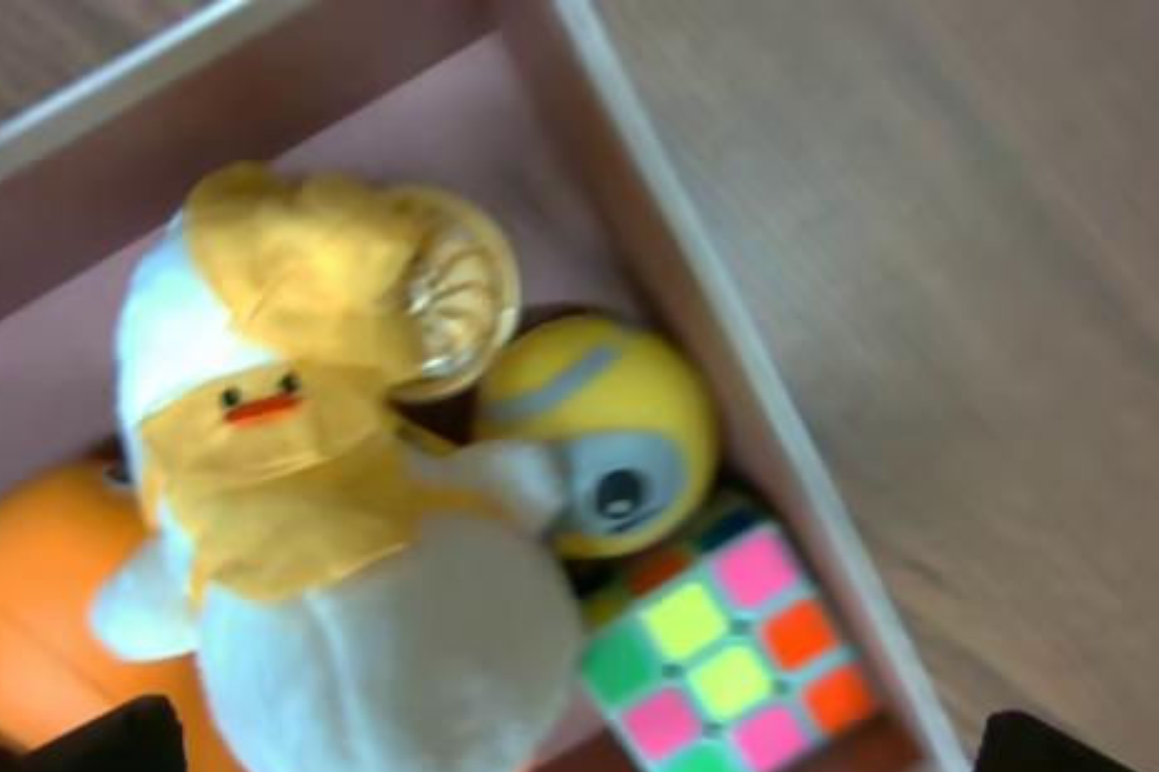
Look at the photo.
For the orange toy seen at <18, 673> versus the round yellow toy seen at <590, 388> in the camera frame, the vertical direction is down.
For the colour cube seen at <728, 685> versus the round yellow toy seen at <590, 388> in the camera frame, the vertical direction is down.
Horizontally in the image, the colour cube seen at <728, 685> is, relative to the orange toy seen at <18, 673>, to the right.
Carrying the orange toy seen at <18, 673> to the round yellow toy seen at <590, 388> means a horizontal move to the right in the frame.
